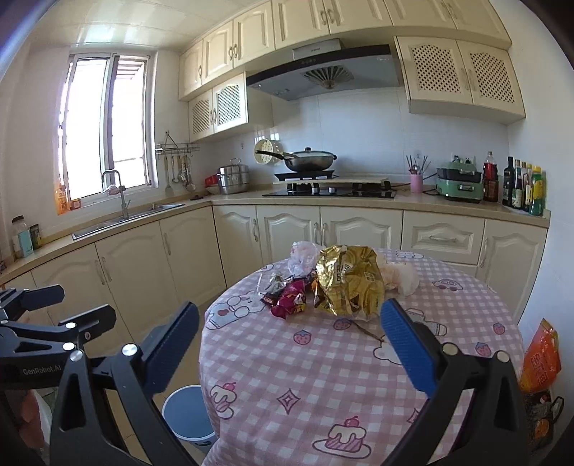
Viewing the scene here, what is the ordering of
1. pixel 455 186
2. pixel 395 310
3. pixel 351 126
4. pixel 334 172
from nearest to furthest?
pixel 395 310 → pixel 455 186 → pixel 351 126 → pixel 334 172

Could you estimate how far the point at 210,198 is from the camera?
63.48 inches

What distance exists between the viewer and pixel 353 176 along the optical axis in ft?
4.77

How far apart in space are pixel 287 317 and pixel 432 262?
1.288 feet

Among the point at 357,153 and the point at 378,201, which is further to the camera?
the point at 357,153

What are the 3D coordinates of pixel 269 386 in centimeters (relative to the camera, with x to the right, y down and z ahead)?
(-2.1, 17.9, 21.3)

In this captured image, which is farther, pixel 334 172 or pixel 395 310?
pixel 334 172

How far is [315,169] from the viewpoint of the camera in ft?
4.37

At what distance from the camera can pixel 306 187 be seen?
55.40 inches

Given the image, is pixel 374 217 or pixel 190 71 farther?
pixel 190 71

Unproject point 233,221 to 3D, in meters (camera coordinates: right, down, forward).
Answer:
(-0.357, -0.080, 1.442)

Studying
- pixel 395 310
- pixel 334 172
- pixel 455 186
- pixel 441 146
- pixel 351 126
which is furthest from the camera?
pixel 334 172

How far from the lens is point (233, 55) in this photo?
1237 millimetres

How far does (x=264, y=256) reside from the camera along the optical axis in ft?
4.55

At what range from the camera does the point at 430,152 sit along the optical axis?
45.90 inches

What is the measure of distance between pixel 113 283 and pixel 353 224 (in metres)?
1.31

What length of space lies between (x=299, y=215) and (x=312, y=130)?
2.674 ft

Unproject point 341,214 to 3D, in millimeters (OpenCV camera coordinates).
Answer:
(264, -89, 1044)

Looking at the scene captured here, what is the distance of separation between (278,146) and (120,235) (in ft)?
4.50

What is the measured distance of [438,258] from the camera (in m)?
0.84

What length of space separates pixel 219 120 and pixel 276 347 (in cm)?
181.3

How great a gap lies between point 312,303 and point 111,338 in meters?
1.25

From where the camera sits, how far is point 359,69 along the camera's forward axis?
973 mm
